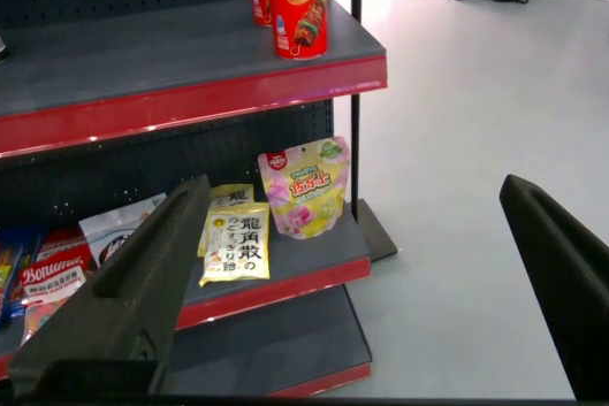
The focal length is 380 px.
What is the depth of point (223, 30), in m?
0.547
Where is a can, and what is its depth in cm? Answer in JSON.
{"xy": [298, 16], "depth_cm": 42.4}
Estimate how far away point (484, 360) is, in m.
1.224
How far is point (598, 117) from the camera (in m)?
2.167
